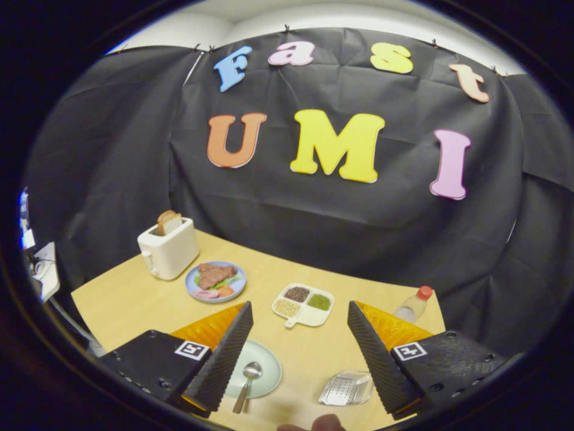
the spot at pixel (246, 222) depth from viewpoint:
0.95 meters.
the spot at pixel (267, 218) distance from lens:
0.90 meters.
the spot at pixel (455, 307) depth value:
0.62 meters.
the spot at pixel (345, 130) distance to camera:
0.69 meters.
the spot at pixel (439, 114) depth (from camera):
0.51 meters.
